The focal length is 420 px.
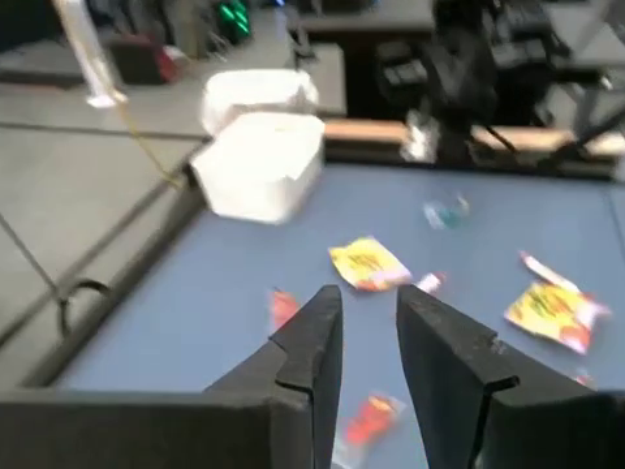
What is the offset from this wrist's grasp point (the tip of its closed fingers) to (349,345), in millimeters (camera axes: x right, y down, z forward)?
(23, 92, 313)

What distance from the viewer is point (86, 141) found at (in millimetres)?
3083

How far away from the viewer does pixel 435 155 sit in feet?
2.237

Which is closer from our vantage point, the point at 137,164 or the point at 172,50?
the point at 137,164

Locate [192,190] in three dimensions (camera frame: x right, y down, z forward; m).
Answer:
(-0.190, -0.069, 0.679)

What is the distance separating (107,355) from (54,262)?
5.965 ft

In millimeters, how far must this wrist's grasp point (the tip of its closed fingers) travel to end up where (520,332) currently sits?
370

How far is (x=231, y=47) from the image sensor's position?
4.725 metres

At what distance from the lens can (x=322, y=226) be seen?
589 mm

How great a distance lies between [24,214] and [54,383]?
7.717 feet

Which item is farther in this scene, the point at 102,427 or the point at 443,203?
the point at 443,203

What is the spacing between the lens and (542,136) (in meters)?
0.727

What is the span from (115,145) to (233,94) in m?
1.566

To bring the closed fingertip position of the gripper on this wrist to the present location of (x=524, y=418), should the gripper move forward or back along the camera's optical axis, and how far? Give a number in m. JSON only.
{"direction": "back", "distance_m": 0.061}

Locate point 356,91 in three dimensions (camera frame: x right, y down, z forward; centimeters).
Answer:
(12.6, -40.9, 120.9)

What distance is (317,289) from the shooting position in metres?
0.490

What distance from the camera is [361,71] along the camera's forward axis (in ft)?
3.813

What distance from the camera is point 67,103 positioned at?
12.373 feet

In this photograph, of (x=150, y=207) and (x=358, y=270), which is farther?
(x=150, y=207)

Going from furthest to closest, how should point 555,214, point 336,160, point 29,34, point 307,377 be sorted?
point 29,34 → point 336,160 → point 555,214 → point 307,377

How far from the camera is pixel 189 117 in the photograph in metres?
3.274

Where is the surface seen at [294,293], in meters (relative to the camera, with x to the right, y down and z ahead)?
(-0.020, 0.068, 0.487)

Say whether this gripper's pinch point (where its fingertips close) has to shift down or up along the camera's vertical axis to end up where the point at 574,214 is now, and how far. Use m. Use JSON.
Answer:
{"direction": "up", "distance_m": 0.048}

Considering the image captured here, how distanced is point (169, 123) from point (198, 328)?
3.077 meters

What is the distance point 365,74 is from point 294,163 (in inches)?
26.28

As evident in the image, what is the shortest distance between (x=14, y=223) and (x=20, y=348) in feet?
3.291

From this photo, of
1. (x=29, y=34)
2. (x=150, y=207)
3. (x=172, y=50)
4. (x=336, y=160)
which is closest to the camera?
(x=336, y=160)
